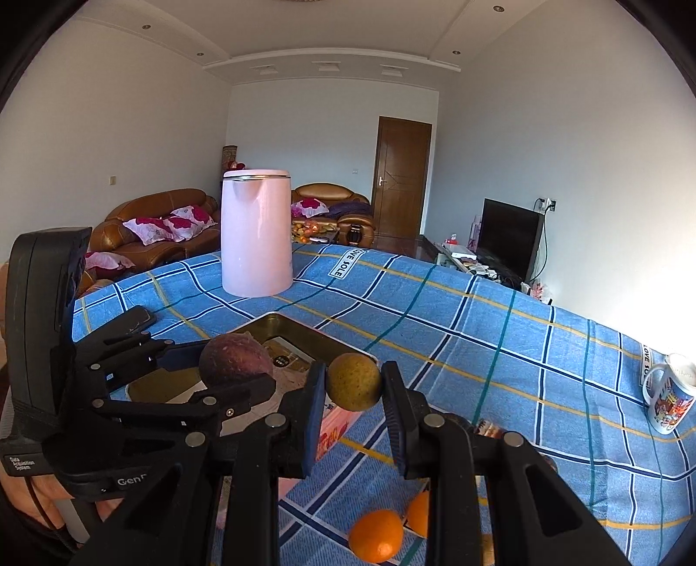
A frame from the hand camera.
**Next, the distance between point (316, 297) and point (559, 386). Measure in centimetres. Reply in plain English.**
The straight-line distance between point (316, 297) and point (559, 386) is 41.1 cm.

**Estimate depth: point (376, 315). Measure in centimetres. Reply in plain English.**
Relative to the camera, point (376, 315) sits at a depth of 41.7 cm.

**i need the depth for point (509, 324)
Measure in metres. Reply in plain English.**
Point (509, 324) has a depth from the camera of 0.364 m.

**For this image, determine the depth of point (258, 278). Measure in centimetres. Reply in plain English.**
From the viewpoint of this photo, point (258, 278) is 43.6 cm away.

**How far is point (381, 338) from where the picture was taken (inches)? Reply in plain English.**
The range from the camera to point (381, 338) is 14.1 in.

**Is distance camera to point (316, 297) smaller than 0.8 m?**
yes

